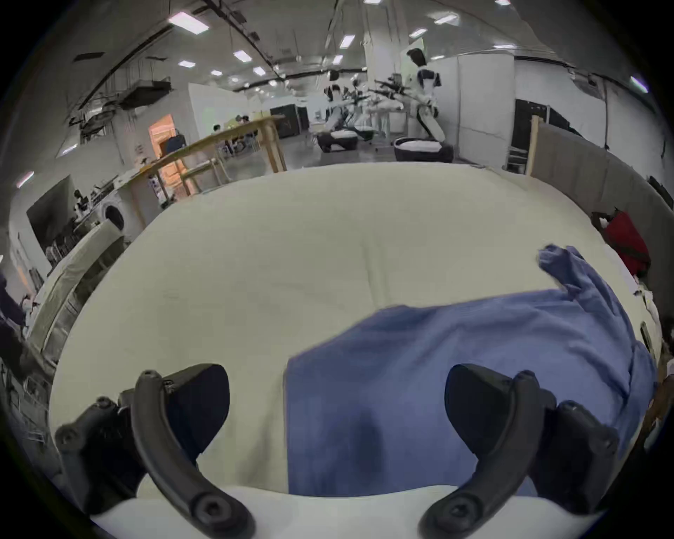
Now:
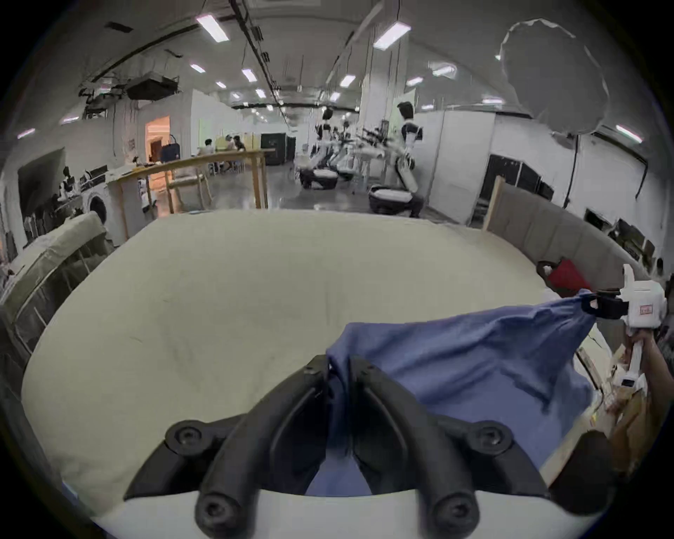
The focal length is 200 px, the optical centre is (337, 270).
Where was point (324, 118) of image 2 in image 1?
[331, 80]
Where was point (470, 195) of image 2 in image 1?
[502, 142]
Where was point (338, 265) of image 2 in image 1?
[377, 219]
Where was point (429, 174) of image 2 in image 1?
[454, 123]
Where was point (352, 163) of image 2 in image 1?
[370, 121]
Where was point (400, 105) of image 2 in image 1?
[410, 53]
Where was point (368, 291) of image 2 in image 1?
[425, 249]
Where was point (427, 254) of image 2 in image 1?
[482, 200]
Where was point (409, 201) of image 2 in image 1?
[438, 150]
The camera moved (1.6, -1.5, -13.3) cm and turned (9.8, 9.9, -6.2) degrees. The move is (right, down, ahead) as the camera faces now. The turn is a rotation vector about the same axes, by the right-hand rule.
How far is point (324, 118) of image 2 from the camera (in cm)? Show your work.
In image 1: (331, 80)
Lens distortion: too large to triangulate
Depth: about 288.3 cm
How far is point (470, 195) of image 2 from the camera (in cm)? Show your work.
In image 1: (502, 142)
Lens distortion: too large to triangulate
Depth: about 227.3 cm
